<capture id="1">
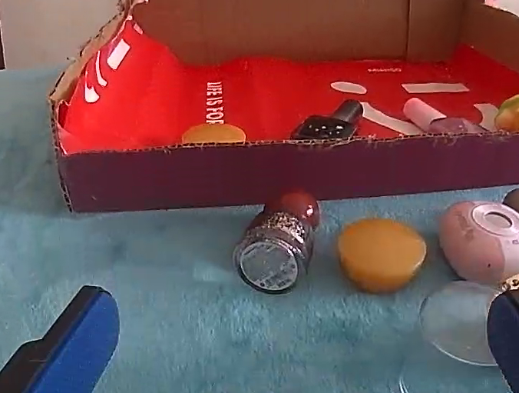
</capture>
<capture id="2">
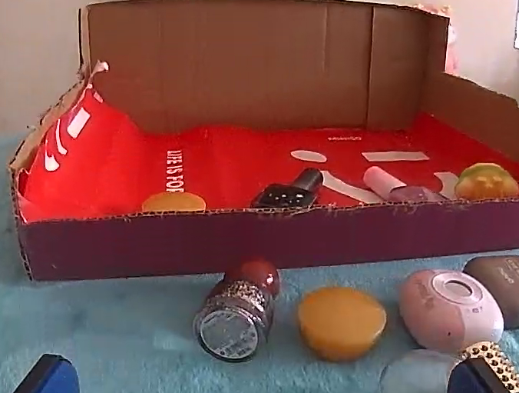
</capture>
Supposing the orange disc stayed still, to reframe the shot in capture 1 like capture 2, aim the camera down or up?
Up.
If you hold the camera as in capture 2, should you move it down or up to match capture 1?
Down.
